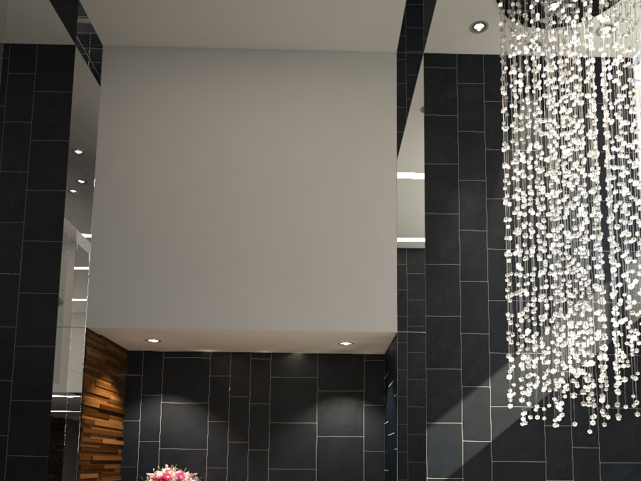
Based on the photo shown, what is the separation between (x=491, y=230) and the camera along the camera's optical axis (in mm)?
6695

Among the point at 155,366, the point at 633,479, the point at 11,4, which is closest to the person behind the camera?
the point at 633,479

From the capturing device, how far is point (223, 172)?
6.92 m

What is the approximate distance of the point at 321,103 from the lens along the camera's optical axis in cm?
720

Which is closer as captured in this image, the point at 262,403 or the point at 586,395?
the point at 586,395

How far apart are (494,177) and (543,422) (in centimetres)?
267

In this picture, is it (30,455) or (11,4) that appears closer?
(30,455)

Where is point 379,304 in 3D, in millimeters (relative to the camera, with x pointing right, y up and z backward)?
(615, -661, -6414)

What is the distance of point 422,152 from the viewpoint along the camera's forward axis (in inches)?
276

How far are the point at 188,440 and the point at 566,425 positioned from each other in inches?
170

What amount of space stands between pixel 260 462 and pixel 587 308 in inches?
163

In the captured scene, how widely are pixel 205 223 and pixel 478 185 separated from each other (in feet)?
9.63

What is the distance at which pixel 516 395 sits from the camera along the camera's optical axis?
19.9ft

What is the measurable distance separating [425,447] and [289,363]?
87.5 inches

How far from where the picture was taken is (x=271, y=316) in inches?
251

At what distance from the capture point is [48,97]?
7220 mm

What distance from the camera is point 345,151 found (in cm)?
701

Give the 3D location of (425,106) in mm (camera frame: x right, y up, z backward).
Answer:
(1151, 1412, -7191)

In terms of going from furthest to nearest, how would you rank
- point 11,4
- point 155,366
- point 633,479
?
1. point 155,366
2. point 11,4
3. point 633,479

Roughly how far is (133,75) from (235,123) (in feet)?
4.09

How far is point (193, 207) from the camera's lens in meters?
6.79

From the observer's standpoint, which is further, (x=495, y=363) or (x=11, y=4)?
(x=11, y=4)

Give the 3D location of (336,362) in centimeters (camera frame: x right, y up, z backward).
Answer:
(20, -149, -748)
